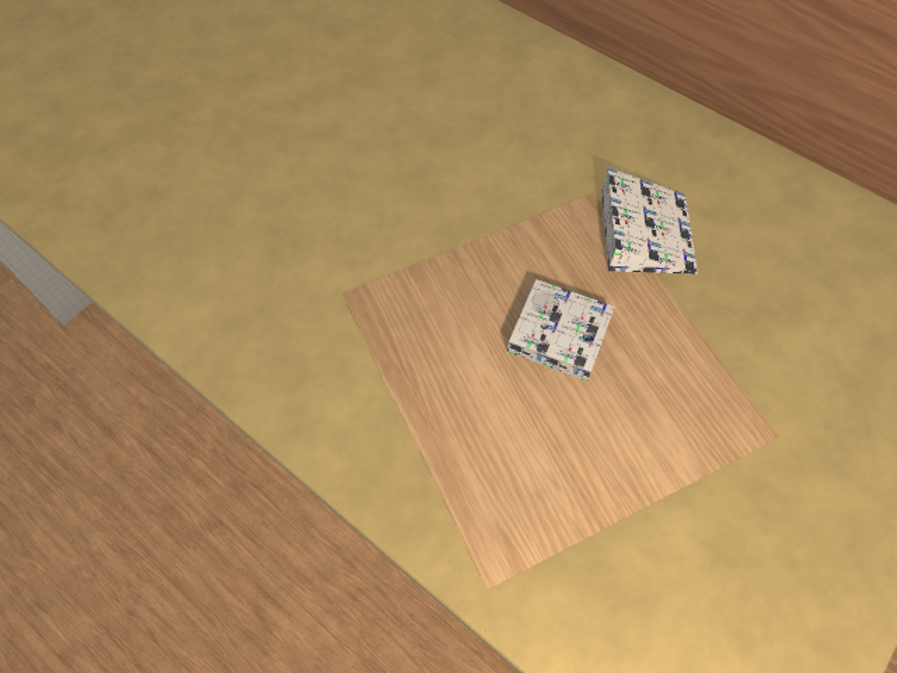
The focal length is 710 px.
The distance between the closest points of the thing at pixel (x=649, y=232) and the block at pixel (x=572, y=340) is 0.074 m.
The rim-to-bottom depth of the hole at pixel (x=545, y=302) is 0.004 m.
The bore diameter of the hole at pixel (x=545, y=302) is 0.037 m.
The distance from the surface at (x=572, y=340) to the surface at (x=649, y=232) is 0.216 m.
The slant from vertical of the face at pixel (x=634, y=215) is 67 deg.
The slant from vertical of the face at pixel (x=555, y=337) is 90 deg.
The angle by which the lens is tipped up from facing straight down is 29 deg.
